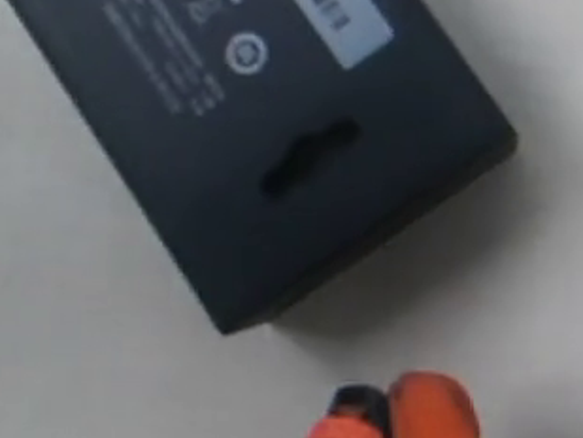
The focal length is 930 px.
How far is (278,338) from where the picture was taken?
0.162m

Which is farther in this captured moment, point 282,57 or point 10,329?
point 10,329

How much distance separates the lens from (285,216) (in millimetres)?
137

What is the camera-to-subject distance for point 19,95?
17.6 cm

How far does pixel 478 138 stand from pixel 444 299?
0.113ft

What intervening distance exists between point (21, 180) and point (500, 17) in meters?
0.091

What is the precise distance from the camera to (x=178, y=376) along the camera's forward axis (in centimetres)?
16.6

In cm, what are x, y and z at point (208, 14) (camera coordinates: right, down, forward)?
(-1.2, -3.1, 14.2)

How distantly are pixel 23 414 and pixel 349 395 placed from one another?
3.19 inches

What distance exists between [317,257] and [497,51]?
0.165ft

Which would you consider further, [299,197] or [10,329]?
[10,329]

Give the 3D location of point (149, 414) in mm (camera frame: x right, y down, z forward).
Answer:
(-24, 34, 167)

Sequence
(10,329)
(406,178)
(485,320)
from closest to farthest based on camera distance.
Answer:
(406,178), (485,320), (10,329)

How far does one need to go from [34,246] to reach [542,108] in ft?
0.306

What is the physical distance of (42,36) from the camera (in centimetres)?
14.9

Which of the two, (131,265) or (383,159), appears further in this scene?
(131,265)

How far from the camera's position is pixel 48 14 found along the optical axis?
14.9 cm

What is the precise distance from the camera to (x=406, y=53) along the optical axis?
0.441 ft

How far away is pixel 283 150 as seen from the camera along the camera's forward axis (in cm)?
13.8

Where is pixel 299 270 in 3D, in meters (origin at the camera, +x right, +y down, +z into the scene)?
(0.001, 0.008, 0.135)

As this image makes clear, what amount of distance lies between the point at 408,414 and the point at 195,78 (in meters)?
0.063

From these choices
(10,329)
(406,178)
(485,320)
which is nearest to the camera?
(406,178)

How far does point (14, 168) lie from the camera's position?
0.576 feet
